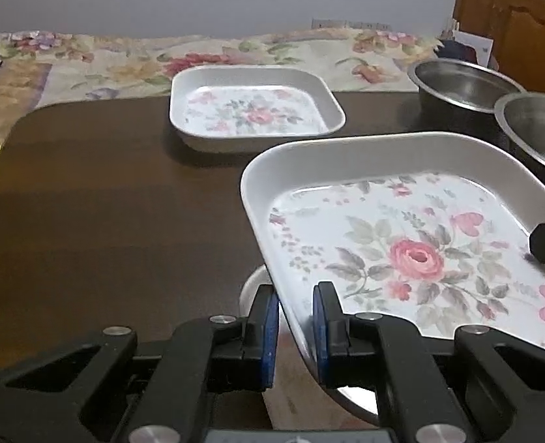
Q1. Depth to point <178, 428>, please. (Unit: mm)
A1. 64

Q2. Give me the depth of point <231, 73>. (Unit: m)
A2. 0.480

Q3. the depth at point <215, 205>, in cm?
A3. 33.6

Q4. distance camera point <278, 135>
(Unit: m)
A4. 0.412

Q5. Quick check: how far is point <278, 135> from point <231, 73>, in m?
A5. 0.113

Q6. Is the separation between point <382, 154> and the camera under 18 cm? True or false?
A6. false

